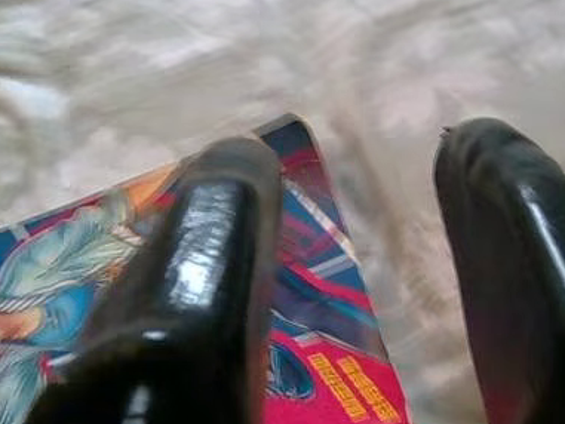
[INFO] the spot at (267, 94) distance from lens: 33.0 centimetres
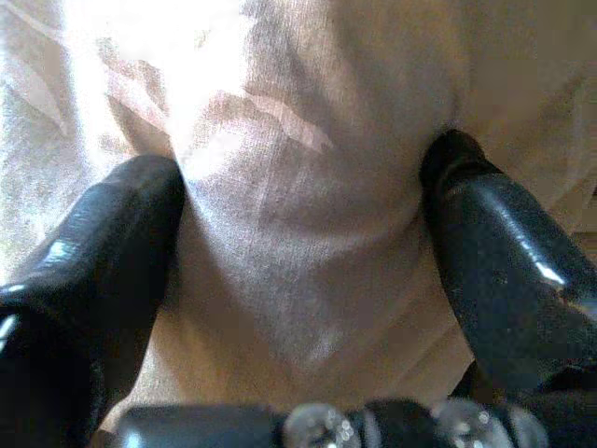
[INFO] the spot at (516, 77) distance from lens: 8.7 centimetres
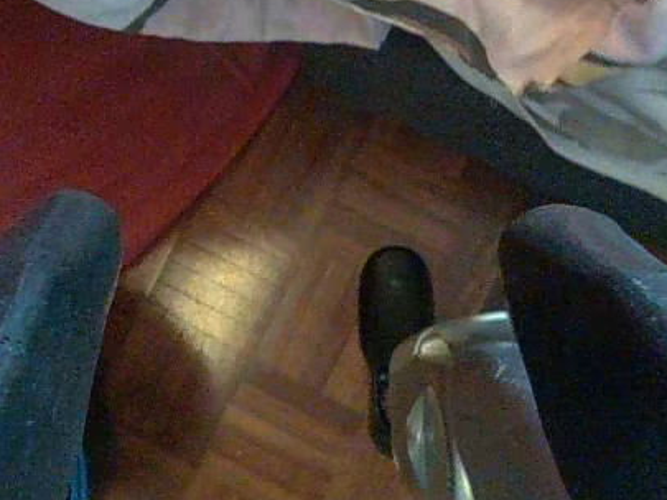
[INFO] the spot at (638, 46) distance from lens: 23.7 centimetres
